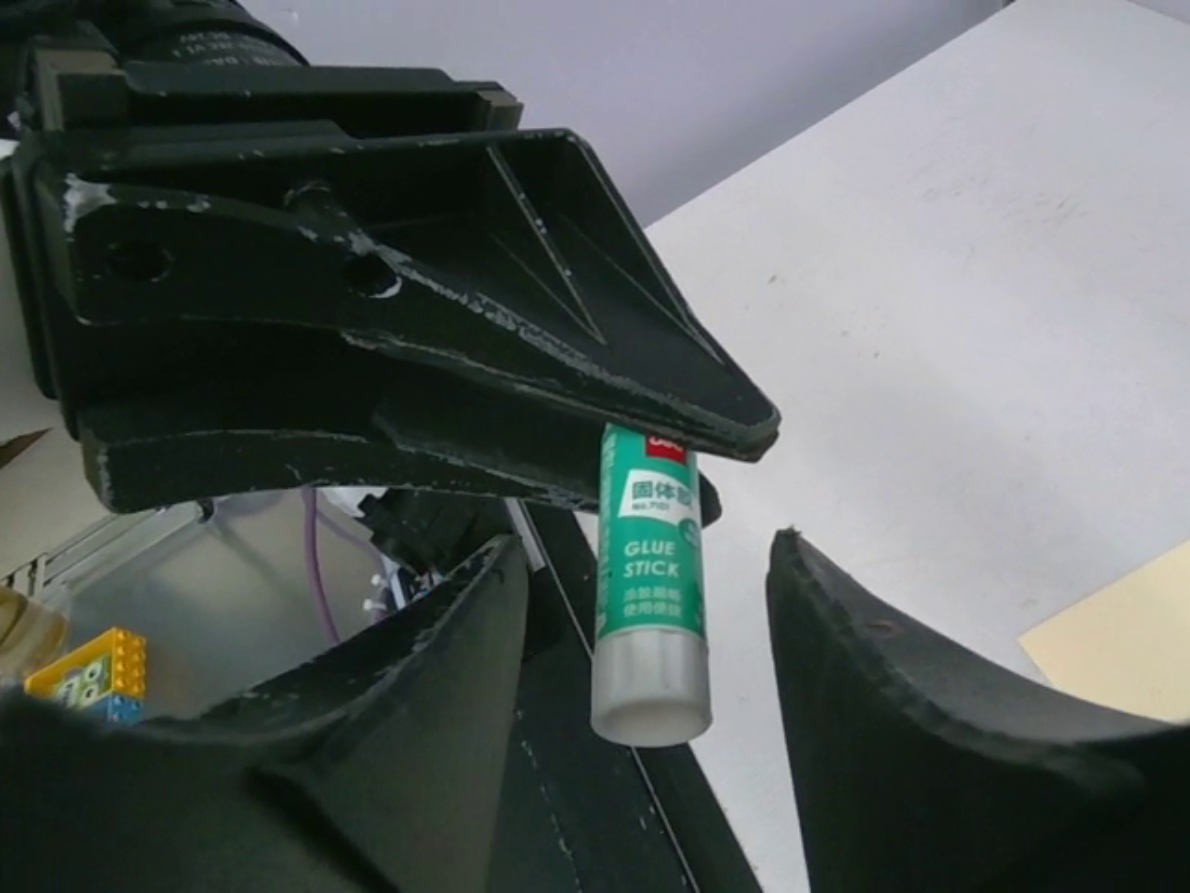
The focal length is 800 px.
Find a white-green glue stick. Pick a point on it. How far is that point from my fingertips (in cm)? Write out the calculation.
Where the fingertips would meet: pixel (641, 546), depth ~ 14.9 cm
White-green glue stick: pixel (649, 655), depth ~ 12.3 cm
Ahead = object depth - fingertip depth = 12.3 - 14.9 = -2.6 cm
Right of the fingertips ~ 0.2 cm
Down from the fingertips ~ 1.4 cm
Distance = sqrt(ahead**2 + right**2 + down**2) = sqrt((-2.6)**2 + 0.2**2 + 1.4**2) = 3.0 cm
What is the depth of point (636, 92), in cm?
77.4
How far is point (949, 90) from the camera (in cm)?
78.1
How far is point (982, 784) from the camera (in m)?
0.051
